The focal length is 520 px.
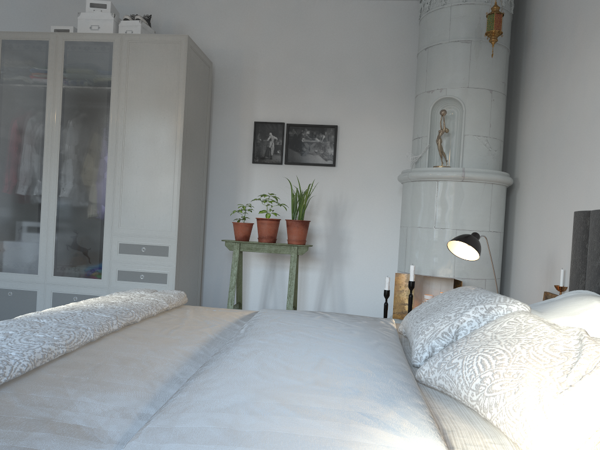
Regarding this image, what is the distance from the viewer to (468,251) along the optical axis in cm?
248

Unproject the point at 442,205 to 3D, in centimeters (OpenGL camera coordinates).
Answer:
(93, 19, -338)

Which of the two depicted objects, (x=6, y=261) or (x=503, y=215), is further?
(x=6, y=261)

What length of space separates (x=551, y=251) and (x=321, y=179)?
6.20 feet

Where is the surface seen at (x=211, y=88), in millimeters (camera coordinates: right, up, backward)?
(-714, 1178, -4181)

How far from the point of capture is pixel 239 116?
4.29m

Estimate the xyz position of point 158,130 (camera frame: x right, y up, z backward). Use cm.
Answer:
(-98, 72, -360)

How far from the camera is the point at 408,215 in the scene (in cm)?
358

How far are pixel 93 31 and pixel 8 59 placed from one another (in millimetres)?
3299

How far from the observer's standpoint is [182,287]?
3.78 metres

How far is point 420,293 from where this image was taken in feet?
12.0

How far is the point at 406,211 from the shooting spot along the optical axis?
361 centimetres

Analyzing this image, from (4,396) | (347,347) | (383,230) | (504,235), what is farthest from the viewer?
(383,230)

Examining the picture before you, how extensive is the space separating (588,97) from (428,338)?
1733 mm

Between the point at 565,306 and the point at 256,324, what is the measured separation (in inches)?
38.2

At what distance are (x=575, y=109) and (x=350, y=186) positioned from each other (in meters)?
1.85

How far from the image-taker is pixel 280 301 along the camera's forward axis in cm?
428

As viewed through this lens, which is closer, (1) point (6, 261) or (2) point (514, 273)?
(2) point (514, 273)

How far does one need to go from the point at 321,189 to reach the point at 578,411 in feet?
11.1

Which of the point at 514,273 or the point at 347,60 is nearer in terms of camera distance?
the point at 514,273

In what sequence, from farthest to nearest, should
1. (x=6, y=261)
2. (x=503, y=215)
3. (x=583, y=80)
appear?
(x=6, y=261) > (x=503, y=215) > (x=583, y=80)

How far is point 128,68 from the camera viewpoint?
11.9 ft

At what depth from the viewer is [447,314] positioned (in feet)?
5.18
